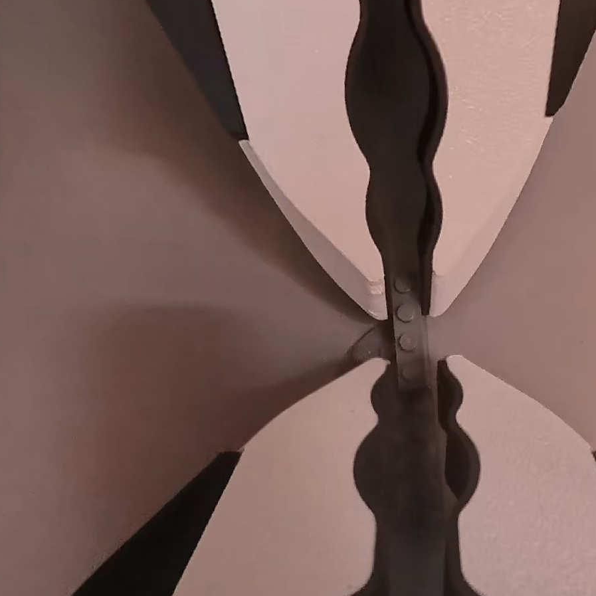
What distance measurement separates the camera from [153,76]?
21.3 centimetres

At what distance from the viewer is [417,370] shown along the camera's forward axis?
0.491 ft

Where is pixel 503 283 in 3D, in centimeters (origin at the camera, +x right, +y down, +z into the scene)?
(6.2, -0.4, 15.3)

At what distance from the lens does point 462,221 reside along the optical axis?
0.12m

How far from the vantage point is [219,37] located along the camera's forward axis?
114 millimetres

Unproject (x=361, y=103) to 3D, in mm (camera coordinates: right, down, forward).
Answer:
(23, -60, 186)

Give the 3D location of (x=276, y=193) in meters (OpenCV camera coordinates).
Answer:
(-0.003, -0.021, 0.128)

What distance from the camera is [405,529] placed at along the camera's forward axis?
5.47 inches

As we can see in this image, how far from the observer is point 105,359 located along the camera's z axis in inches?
7.27

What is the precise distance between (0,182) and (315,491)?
178mm

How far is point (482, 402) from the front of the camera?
10.1cm

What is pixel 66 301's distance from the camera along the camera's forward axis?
0.641 feet

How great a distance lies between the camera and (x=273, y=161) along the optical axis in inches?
4.84
